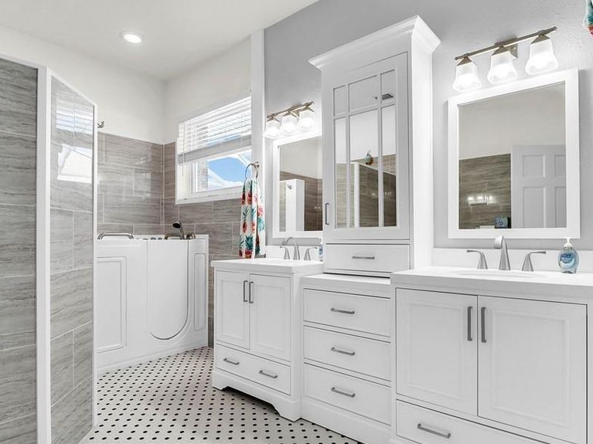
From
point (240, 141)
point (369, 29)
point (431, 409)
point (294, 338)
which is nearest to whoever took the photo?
point (431, 409)

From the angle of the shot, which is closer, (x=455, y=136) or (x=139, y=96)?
(x=455, y=136)

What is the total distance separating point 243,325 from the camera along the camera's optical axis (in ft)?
7.87

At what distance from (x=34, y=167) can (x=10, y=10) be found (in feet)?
7.70

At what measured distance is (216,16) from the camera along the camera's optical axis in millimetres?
3134

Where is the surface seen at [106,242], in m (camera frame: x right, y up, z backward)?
(-1.51, -0.17, -3.01)

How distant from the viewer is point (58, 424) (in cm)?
167

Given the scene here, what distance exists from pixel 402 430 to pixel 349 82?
6.35 ft

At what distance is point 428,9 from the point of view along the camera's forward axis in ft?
7.63

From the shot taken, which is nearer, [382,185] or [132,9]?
[382,185]

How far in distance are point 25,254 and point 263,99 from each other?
87.6 inches

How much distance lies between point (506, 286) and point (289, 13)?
2668 mm

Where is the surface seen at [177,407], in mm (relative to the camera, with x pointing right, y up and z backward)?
(-724, -1132, -2242)

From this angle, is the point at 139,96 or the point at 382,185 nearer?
the point at 382,185

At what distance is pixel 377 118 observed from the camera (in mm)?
2219

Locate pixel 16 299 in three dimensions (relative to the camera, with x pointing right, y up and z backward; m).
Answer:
(-1.14, -0.32, -1.54)

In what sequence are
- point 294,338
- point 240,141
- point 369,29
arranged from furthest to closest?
point 240,141 → point 369,29 → point 294,338

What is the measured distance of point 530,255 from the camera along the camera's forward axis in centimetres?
183

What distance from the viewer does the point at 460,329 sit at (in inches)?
59.5

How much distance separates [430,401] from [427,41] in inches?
74.9

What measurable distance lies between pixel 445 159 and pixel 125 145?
3.24 metres

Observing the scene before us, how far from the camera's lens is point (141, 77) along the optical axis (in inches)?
166

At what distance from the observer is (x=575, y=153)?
1776 mm
